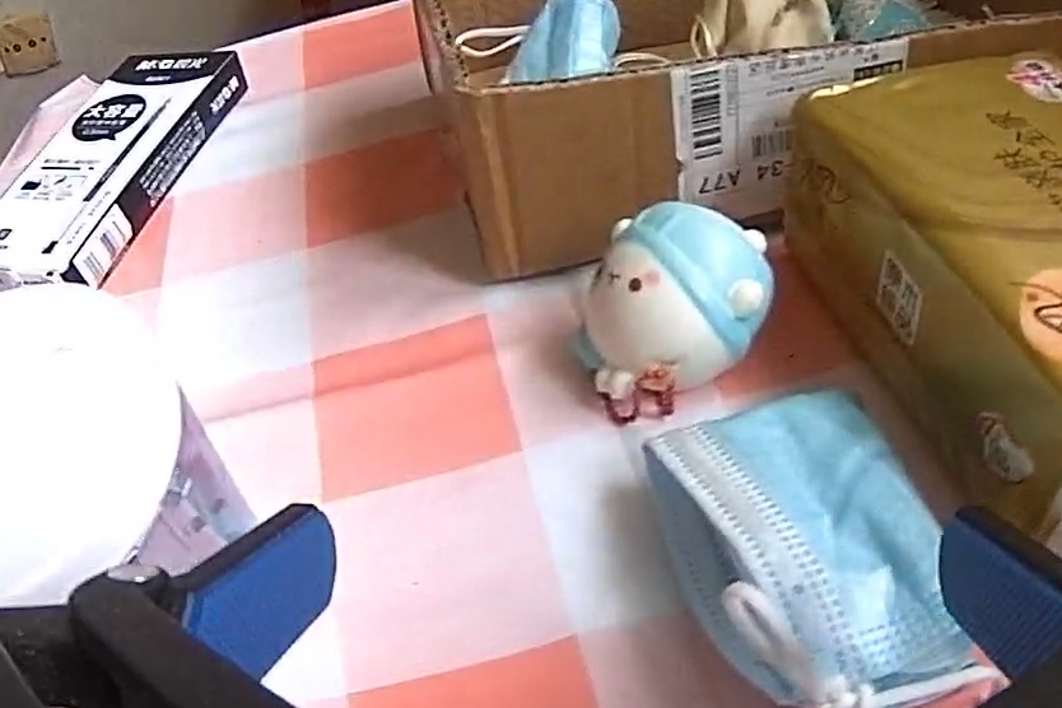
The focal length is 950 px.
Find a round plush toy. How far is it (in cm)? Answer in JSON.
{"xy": [681, 308], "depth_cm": 23.2}
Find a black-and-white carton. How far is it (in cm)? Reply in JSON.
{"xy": [108, 168], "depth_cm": 33.1}
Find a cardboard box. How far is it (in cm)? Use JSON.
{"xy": [599, 149], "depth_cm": 26.4}
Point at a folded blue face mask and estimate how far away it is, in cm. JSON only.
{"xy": [809, 544], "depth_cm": 18.4}
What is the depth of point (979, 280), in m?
0.199
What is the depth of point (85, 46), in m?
1.115
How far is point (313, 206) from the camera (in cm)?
33.5
